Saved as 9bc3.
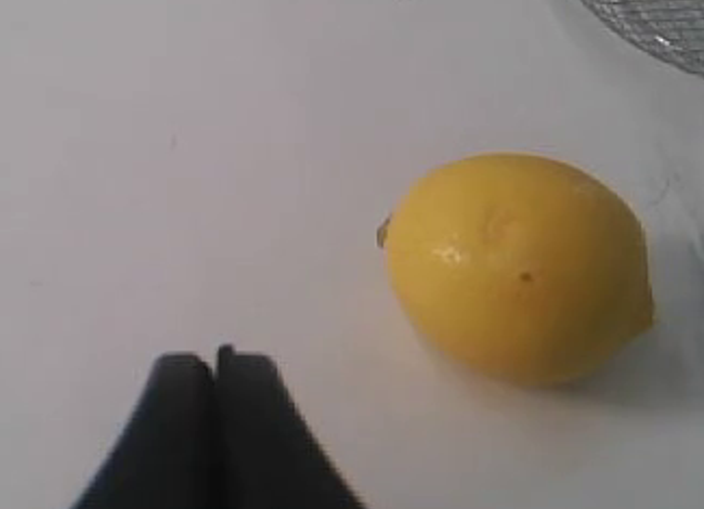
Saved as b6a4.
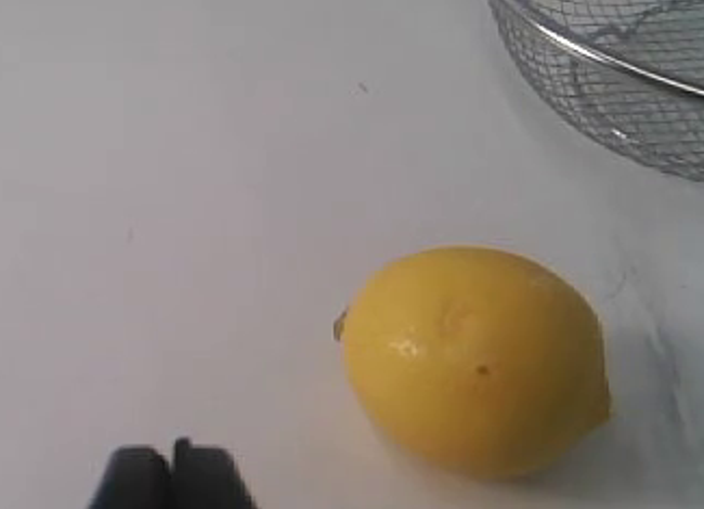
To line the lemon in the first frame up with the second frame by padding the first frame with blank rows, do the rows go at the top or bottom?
top
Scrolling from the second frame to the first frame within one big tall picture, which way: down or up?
down
